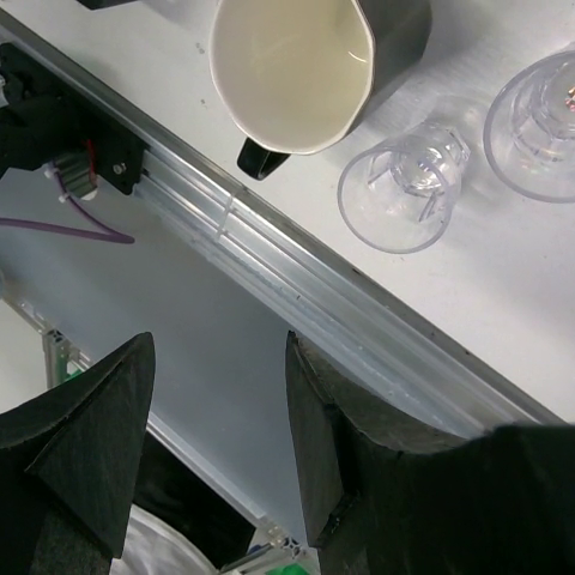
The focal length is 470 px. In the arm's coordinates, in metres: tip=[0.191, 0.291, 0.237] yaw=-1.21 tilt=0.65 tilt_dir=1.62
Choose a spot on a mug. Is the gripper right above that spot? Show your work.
Mug: pixel (301, 66)
Going straight down, the gripper lands at: (438, 131)
Offset right in the picture ≈ -0.052 m
Offset up in the picture ≈ 0.046 m
Picture right, in the arm's axes = (cos(yaw), sin(yaw)) = (cos(-1.21), sin(-1.21)) = (0.353, -0.936)
Picture up, in the arm's axes = (-sin(yaw), cos(yaw)) = (0.936, 0.353)
Move = offset right × picture right + offset up × picture up = -0.052 × (0.353, -0.936) + 0.046 × (0.936, 0.353) = (0.025, 0.065) m
Goal = tip + move = (0.191, 0.291) + (0.025, 0.065) = (0.216, 0.356) m
Distance to move = √(0.025² + 0.065²) = 0.070 m
Lined up (within 0.02 m)? 0.070 ≥ 0.02, so no
